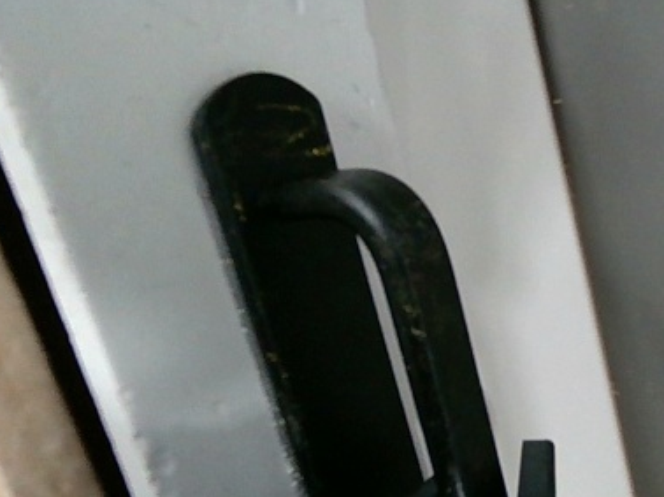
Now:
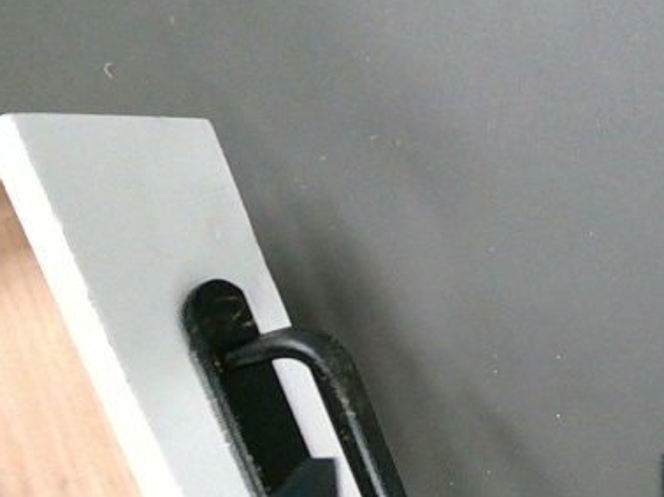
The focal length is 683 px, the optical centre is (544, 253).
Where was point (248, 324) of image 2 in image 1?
moved
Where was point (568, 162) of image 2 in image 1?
out of view
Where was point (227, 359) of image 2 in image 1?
moved
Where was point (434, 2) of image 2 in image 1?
out of view
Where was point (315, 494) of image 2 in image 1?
on the gripper
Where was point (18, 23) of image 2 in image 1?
out of view
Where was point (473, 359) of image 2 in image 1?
out of view
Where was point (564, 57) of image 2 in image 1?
out of view
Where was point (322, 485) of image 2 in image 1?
on the gripper
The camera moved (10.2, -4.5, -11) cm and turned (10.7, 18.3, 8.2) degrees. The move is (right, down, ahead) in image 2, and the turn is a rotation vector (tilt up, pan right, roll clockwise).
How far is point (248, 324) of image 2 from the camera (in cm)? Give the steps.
Same point in image 1: it moved, so can't triangulate
Depth by eye: about 21.1 cm
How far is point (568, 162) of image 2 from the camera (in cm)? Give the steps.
Same point in image 1: out of view, so can't triangulate
Depth by eye: about 33.4 cm
